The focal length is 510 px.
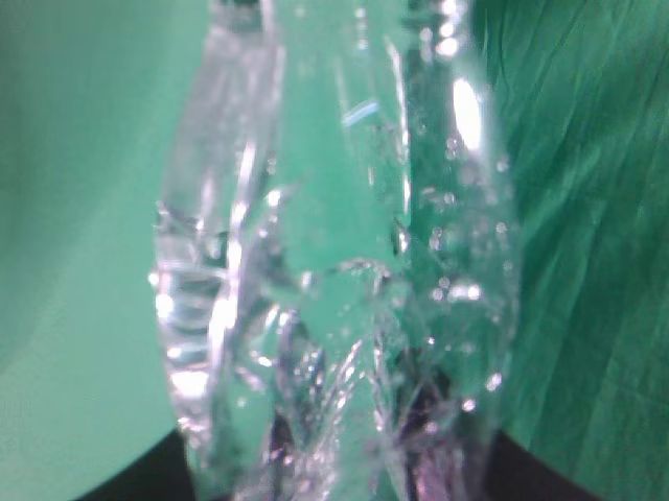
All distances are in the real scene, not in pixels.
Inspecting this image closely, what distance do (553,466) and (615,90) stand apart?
253 millimetres

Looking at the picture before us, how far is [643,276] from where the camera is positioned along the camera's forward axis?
0.333 metres

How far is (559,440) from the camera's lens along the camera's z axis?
0.342 metres

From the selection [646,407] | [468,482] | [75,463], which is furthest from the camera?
[646,407]

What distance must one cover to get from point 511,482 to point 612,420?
1.046ft

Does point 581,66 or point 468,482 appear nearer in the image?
point 468,482

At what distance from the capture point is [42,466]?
218 millimetres

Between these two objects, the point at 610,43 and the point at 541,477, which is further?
the point at 610,43

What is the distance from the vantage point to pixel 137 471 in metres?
0.071

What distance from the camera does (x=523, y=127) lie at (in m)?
0.361

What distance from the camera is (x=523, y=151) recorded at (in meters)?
0.360

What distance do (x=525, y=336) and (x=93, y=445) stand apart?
0.882ft

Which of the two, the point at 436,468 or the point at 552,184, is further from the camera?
the point at 552,184

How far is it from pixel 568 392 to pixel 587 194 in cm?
13.3

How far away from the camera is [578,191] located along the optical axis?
34.8 centimetres

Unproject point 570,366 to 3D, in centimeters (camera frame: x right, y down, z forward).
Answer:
(15.5, 9.0, 34.3)

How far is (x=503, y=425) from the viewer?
1.162ft

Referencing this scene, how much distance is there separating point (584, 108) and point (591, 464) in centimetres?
23.5

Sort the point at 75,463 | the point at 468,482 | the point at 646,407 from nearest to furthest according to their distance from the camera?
the point at 468,482 → the point at 75,463 → the point at 646,407

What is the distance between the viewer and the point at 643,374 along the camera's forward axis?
0.329 metres

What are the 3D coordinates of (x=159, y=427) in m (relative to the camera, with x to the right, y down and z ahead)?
(-0.094, 0.104, 0.275)

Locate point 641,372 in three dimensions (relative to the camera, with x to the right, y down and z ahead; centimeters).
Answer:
(19.4, 8.9, 32.9)

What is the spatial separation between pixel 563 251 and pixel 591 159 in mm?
64
